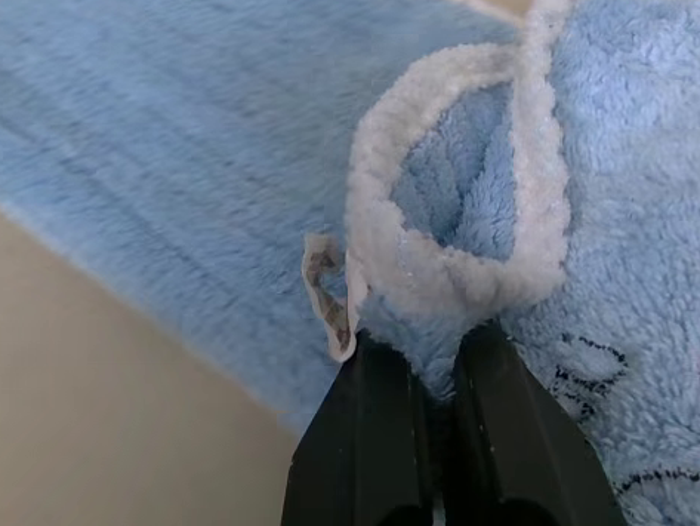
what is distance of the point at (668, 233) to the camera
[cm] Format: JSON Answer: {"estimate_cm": 9.2}
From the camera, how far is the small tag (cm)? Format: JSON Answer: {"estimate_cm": 9.5}
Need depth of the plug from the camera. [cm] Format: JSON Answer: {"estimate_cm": null}
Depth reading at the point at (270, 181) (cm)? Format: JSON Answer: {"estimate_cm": 12.5}
